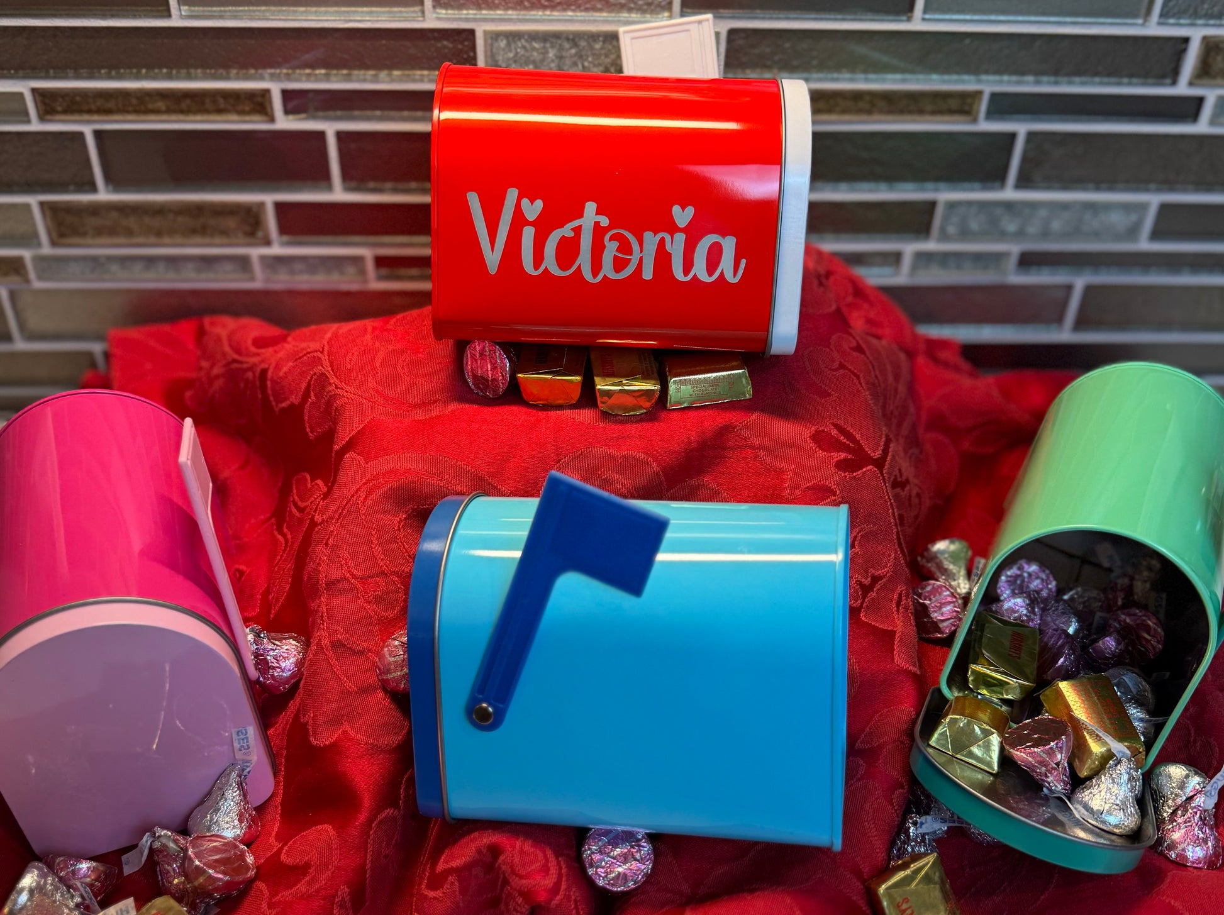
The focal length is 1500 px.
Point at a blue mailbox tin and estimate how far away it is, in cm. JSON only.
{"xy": [639, 676], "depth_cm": 45.7}
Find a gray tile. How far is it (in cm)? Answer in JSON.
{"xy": [951, 58], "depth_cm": 62.1}
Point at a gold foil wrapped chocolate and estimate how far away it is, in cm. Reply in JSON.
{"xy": [1098, 715], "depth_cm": 49.5}
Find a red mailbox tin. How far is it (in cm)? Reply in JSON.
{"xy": [618, 208], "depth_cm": 50.7}
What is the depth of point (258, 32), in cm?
59.4
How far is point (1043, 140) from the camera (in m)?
0.642
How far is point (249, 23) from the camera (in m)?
0.591
